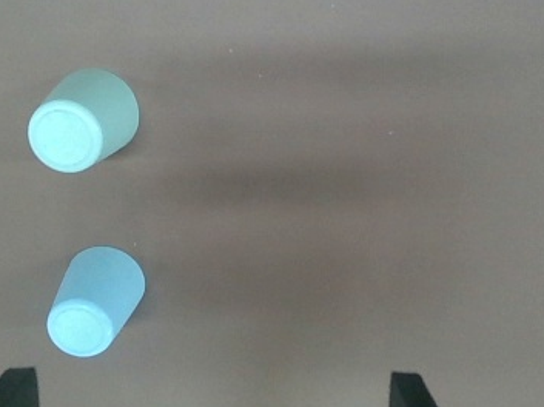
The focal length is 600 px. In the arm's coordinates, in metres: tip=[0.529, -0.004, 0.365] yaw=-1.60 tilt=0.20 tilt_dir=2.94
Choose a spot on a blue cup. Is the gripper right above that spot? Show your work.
Blue cup: at (99, 301)
Going straight down, the gripper lands at: (256, 106)
Gap right in the picture ≈ -0.132 m
Gap up in the picture ≈ -0.149 m
Picture right, in the arm's axes = (cos(yaw), sin(yaw)) = (cos(-1.60), sin(-1.60)) = (-0.029, -1.000)
Picture up, in the arm's axes = (-sin(yaw), cos(yaw)) = (1.000, -0.029)
Move = gap right × picture right + gap up × picture up = -0.132 × (-0.029, -1.000) + (-0.149) × (1.000, -0.029) = (-0.145, 0.136) m
Target = tip + move = (0.529, -0.004) + (-0.145, 0.136) = (0.384, 0.132) m
Distance to move = √((-0.145)² + 0.136²) = 0.199 m
Lined up (within 0.02 m)? 0.199 ≥ 0.02, so no
